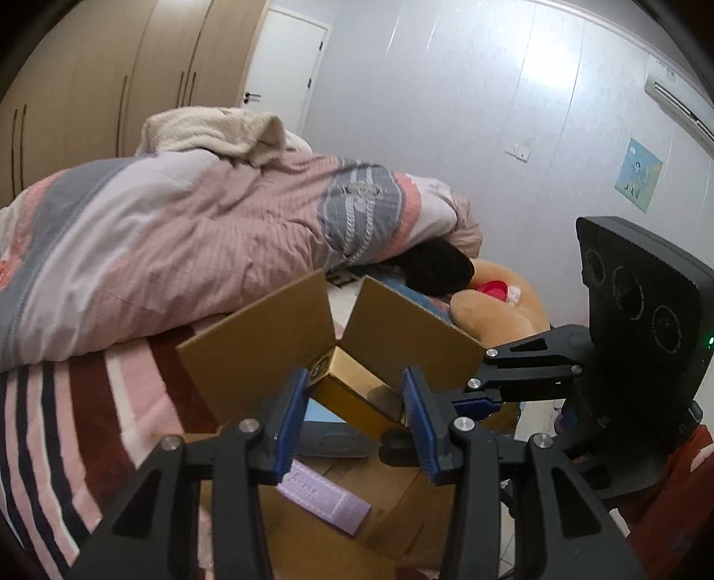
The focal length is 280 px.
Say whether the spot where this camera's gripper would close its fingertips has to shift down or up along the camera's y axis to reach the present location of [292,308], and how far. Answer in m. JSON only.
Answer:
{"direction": "up", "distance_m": 0.030}

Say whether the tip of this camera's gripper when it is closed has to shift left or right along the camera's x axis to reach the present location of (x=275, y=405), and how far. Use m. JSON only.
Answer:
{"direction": "left", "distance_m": 0.028}

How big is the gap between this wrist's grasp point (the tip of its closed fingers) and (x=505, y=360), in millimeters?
87

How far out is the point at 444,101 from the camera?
155.7 cm

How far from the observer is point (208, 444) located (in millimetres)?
68

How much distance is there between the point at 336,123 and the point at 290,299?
2684 millimetres

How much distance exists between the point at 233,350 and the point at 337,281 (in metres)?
0.393

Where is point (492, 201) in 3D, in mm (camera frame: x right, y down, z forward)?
(949, -701, 1641)

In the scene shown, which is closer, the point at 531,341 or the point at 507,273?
the point at 531,341

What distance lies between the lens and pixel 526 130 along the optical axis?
1.278m

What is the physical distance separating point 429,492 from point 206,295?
37.9 centimetres

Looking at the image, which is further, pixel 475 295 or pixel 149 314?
pixel 475 295

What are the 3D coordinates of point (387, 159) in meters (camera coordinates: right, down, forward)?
(0.266, -1.189, 2.059)

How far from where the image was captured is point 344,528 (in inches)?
7.12

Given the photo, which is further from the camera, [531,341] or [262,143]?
[262,143]

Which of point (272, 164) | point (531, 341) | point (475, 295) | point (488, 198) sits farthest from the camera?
point (488, 198)

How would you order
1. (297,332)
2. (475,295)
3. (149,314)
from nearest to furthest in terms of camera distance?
(297,332) → (149,314) → (475,295)

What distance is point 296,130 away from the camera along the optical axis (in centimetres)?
251.6

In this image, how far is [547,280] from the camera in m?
1.544

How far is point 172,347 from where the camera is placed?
314mm

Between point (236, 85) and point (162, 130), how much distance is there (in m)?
1.479

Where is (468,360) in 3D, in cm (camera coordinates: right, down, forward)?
(8.7, 4.5, 19.6)

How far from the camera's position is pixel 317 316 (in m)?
0.222

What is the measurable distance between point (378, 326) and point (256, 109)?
9.126 ft

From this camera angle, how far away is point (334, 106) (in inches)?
85.70

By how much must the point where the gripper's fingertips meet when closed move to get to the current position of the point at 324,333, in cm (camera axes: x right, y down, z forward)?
(-2.7, -0.8, 10.4)

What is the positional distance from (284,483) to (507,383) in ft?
0.676
